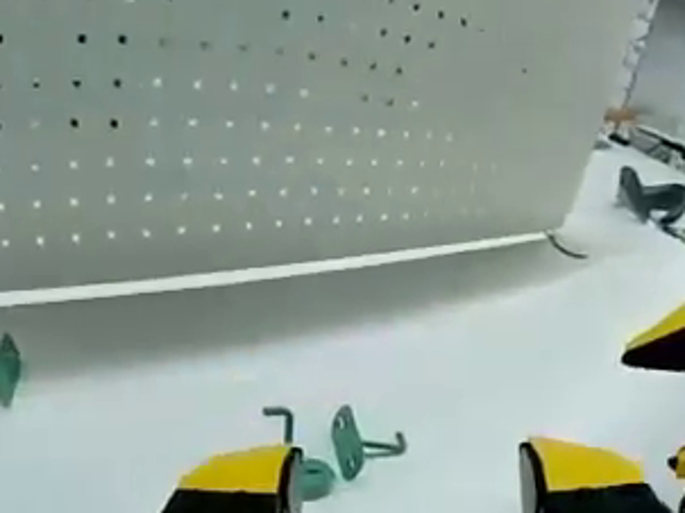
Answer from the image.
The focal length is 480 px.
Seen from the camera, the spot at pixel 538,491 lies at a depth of 7.8 cm.
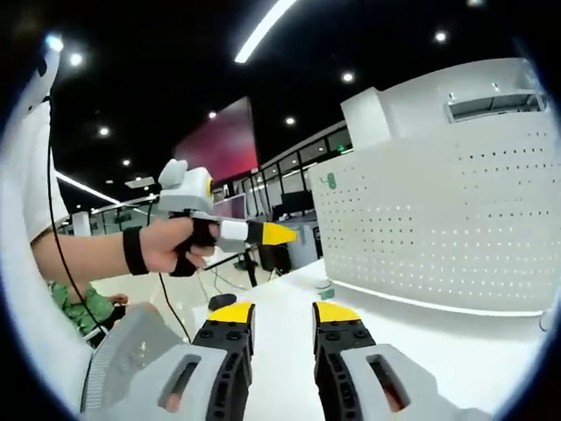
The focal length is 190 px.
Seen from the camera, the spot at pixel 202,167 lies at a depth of 22.5 cm.
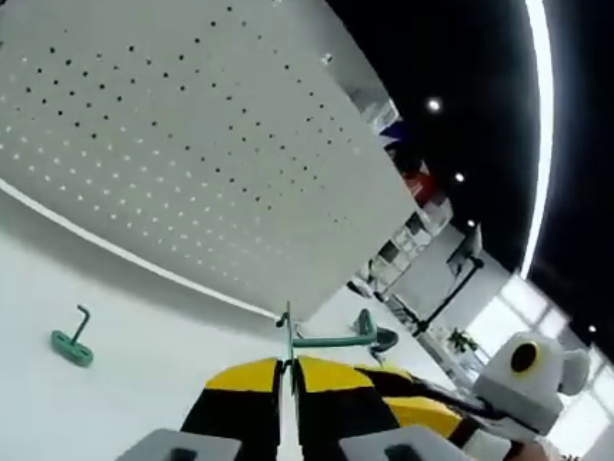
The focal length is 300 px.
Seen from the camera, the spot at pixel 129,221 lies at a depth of 34.3 cm.
